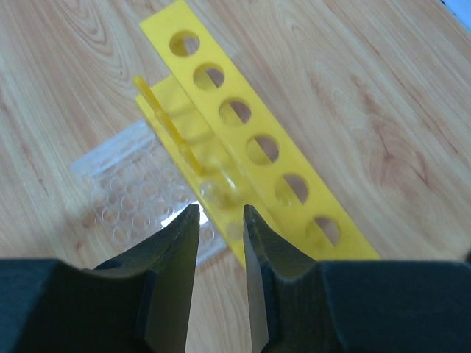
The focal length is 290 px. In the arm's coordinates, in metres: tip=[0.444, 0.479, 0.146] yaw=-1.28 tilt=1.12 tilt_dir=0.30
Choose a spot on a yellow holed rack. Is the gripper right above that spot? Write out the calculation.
Yellow holed rack: pixel (218, 179)
Going straight down, the gripper lands at: (227, 226)
Error right in the image ≈ -0.009 m
Error up in the image ≈ 0.041 m
Image right, in the arm's axes = (cos(yaw), sin(yaw)) = (cos(-1.28), sin(-1.28)) = (0.287, -0.958)
Image up, in the arm's axes = (-sin(yaw), cos(yaw)) = (0.958, 0.287)
Move = error right × image right + error up × image up = -0.009 × (0.287, -0.958) + 0.041 × (0.958, 0.287) = (0.037, 0.020) m
Target = tip + move = (0.444, 0.479) + (0.037, 0.020) = (0.481, 0.499) m
Length of the move = √(0.037² + 0.020²) = 0.042 m
Lined up (within 0.02 m)? 0.042 ≥ 0.02, so no
